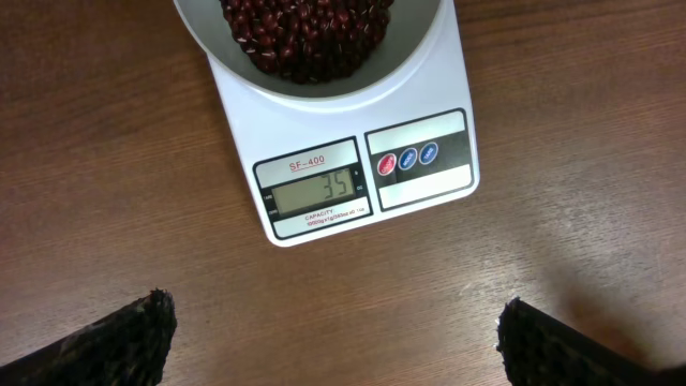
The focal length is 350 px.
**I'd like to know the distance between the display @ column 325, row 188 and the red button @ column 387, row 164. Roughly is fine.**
4 cm

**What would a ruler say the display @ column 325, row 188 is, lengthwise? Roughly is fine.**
5 cm

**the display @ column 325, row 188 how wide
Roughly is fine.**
2 cm

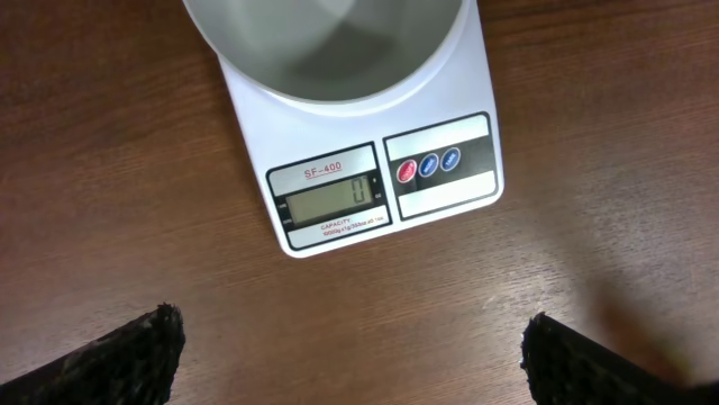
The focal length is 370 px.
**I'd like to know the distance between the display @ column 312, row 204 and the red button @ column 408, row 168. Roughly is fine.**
6 cm

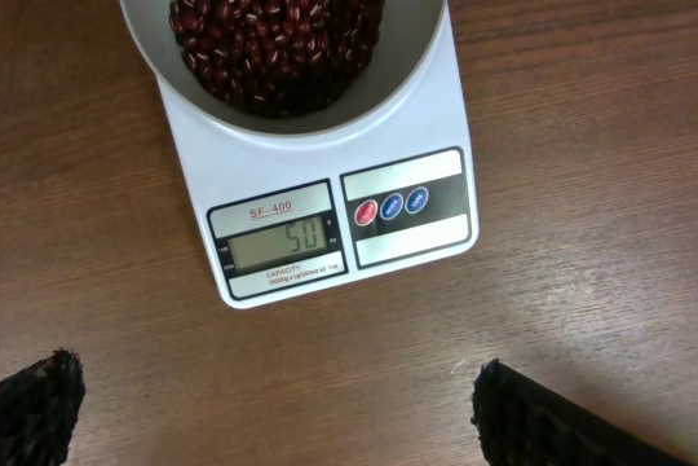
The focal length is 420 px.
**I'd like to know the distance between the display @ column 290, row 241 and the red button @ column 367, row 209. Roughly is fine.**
5 cm

